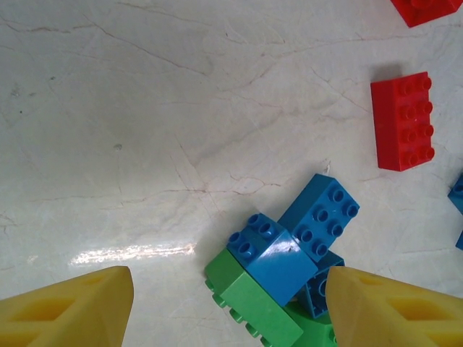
Of the square blue brick at (311, 296) and the green brick at (235, 289), which one is farther from the gripper's fingertips?
Answer:
The square blue brick
Does the hand show up to the left of the green lego at (319, 332) in the frame?
Answer:
Yes
Is the blue lego at (264, 247) outside the sphere of radius 2.9 cm centered on the gripper fingertips?
Answer:
Yes
